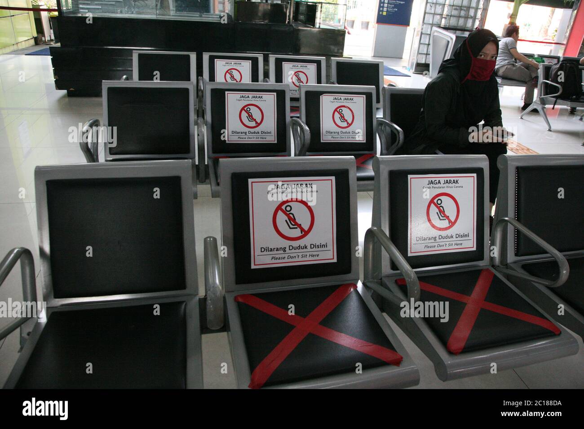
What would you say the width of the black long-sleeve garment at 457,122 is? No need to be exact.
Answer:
0.6 m
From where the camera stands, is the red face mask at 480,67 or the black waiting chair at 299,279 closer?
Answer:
The black waiting chair
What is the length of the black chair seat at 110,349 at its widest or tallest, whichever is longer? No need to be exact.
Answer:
0.4 m
